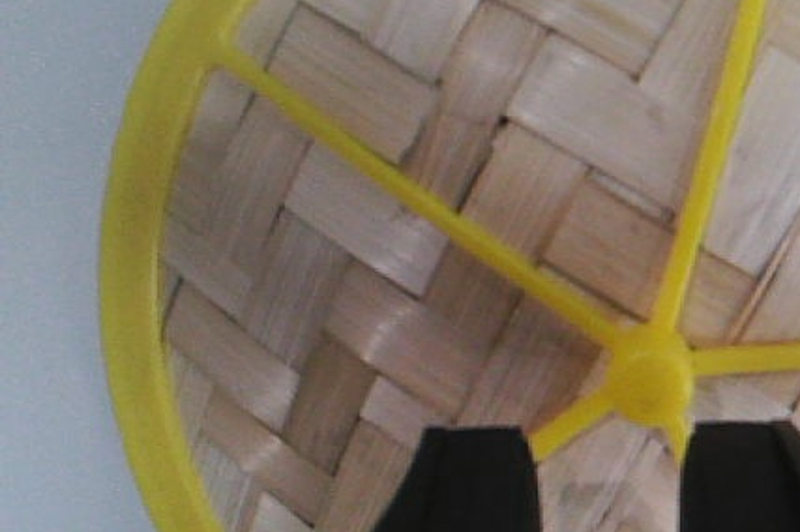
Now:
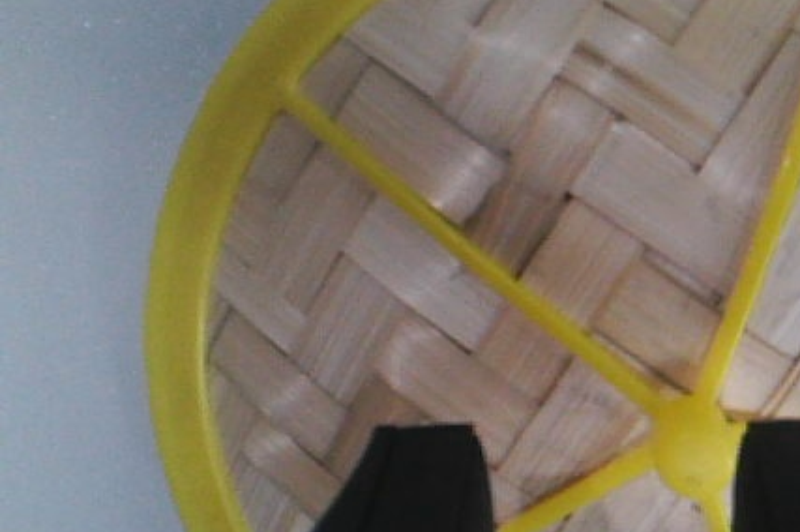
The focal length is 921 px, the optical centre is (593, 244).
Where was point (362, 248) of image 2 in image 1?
[302, 198]
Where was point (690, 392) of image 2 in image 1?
[647, 320]
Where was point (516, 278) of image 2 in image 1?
[457, 212]
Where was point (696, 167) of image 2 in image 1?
[635, 77]
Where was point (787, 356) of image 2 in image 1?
[749, 275]
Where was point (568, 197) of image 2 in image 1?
[504, 121]
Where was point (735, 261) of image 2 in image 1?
[684, 174]
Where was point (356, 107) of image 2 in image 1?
[287, 54]
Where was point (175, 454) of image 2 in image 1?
[134, 435]
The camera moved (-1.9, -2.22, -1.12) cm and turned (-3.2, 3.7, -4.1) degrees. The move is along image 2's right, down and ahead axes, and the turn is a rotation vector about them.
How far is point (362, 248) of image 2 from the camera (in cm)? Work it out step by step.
In image 1: (302, 198)
Lens distortion: small
Corrected for the turn = (302, 198) rotated by (3.2, -3.7, 4.1) degrees = (240, 121)
Disparity in y = 121 − 248 = -127 px
Pixels from centre = 121 − 244 = -123 px
Depth = (focal length × move down − pixels from centre × move ahead) / disparity = (921 × (-2.22) − (-123) × (-1.12)) / (-127) = (-2044.62 − 137.76) / (-127) = -2182.38 / (-127) = 17.2 cm
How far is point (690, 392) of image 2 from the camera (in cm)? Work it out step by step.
In image 1: (647, 320)
Lens distortion: small
Corrected for the turn = (647, 320) rotated by (3.2, -3.7, 4.1) degrees = (584, 270)
Disparity in y = 270 − 392 = -122 px
Pixels from centre = 270 − 244 = 26 px
Depth = (focal length × move down − pixels from centre × move ahead) / disparity = (921 × (-2.22) − 26 × (-1.12)) / (-122) = (-2044.62 − (-29.12)) / (-122) = -2015.5 / (-122) = 16.5 cm
